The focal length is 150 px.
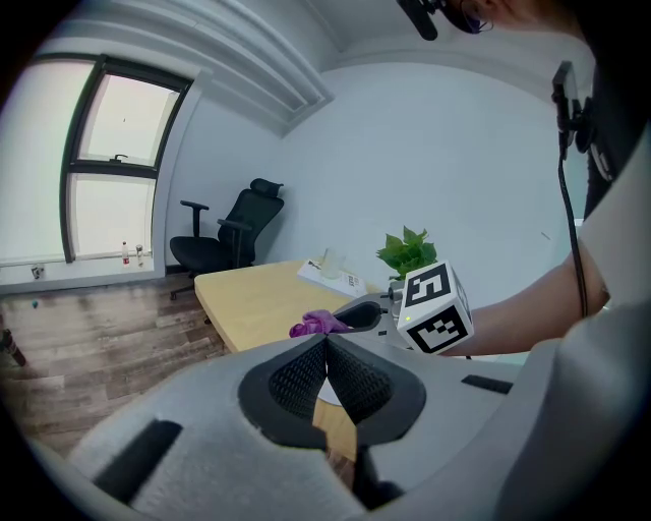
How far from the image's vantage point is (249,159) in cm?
128.8

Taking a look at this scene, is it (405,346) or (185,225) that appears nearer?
(405,346)

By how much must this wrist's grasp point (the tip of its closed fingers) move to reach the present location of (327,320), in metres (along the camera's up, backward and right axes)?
(-0.038, -0.109, -0.007)

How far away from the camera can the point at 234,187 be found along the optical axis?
4.305ft

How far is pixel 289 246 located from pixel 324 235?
40.4 centimetres

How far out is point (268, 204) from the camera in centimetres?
127.5

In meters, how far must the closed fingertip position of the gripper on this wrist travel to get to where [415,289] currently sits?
0.107

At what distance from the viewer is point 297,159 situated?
1.321 metres

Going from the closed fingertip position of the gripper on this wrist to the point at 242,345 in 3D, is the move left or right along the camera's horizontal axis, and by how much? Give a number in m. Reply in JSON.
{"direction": "left", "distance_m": 0.147}

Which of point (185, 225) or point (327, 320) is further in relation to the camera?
point (185, 225)

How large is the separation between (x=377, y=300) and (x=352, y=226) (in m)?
0.917

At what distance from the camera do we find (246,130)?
1112mm

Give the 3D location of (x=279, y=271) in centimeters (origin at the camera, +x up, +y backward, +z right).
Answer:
(-4.3, -49.2, -15.5)

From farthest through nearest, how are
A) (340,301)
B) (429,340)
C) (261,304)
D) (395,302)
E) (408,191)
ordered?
1. (408,191)
2. (340,301)
3. (261,304)
4. (395,302)
5. (429,340)

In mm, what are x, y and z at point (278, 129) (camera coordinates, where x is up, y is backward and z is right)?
(1387, -1337, -520)

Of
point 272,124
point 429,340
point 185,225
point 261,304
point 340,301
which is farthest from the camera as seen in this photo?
point 272,124

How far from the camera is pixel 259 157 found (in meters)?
1.357

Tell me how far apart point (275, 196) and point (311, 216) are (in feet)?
1.273

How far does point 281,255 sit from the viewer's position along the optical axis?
4.896ft

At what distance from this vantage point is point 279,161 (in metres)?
1.451

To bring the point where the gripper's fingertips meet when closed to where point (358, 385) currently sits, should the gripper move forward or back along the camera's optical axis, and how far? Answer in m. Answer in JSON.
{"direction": "back", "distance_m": 0.042}

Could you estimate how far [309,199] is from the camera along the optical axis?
127.2 cm

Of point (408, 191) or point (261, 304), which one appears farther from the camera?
point (408, 191)

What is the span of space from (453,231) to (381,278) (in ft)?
1.761

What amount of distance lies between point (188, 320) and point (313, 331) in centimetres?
123.7

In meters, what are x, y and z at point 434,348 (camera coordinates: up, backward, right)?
(-0.096, -0.130, 0.115)

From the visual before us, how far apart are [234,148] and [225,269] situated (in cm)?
111.9
